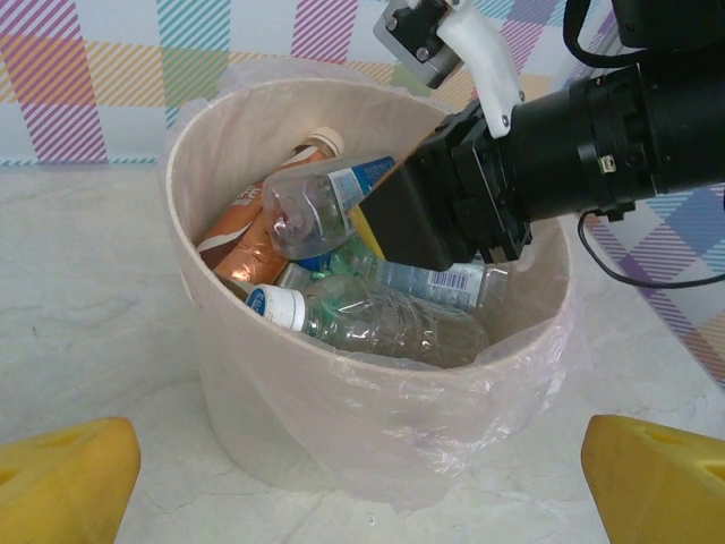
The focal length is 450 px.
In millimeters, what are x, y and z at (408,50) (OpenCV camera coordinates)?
(23, -100, 197)

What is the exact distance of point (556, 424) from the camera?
0.555m

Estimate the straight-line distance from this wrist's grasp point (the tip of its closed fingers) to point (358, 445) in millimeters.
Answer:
132

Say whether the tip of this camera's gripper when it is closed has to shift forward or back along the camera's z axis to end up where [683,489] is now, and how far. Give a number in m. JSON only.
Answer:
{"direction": "back", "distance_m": 0.027}

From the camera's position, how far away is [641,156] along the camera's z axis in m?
0.177

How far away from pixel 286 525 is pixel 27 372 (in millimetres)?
298

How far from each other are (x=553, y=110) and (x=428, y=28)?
6.4 centimetres

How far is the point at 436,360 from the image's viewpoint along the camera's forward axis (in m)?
0.261

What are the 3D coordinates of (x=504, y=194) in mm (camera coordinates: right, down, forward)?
(67, -36, 200)

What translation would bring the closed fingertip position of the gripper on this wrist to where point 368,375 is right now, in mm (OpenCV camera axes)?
(5, 11, 109)

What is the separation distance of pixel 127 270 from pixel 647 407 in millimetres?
713

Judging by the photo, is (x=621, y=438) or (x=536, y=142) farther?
(x=536, y=142)

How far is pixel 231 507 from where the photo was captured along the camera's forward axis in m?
0.411

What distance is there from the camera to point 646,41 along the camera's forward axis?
0.160 meters

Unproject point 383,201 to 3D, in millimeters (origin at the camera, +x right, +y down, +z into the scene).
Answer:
(14, -36, 224)

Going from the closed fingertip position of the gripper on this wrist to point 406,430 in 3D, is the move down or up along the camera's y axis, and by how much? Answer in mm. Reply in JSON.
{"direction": "down", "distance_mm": 39}

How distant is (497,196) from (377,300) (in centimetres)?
9.4

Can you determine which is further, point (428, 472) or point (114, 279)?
point (114, 279)

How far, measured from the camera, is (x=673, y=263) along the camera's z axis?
786mm

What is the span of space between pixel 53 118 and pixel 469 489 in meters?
0.701

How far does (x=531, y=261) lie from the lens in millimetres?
314

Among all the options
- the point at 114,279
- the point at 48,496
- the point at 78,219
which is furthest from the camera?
the point at 78,219

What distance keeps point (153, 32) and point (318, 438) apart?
563 millimetres

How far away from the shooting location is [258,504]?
41.7cm

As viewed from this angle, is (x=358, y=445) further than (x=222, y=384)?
No

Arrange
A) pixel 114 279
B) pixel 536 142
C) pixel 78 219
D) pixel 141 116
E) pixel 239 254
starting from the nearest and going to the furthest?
pixel 536 142 → pixel 239 254 → pixel 114 279 → pixel 78 219 → pixel 141 116

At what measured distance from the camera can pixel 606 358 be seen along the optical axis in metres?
0.648
